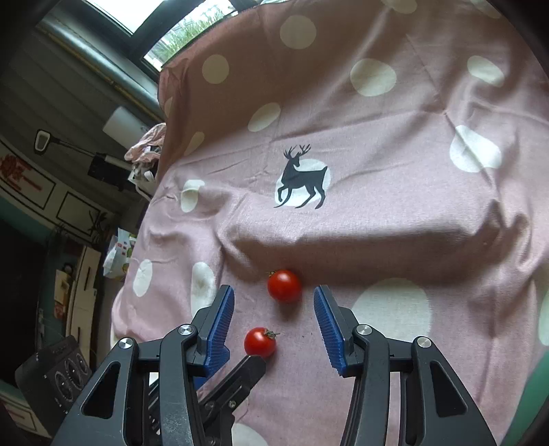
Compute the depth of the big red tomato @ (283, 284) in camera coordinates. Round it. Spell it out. Seventeen centimetres.
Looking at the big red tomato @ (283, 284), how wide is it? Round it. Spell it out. Three centimetres.
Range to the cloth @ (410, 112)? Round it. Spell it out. Eighteen centimetres.
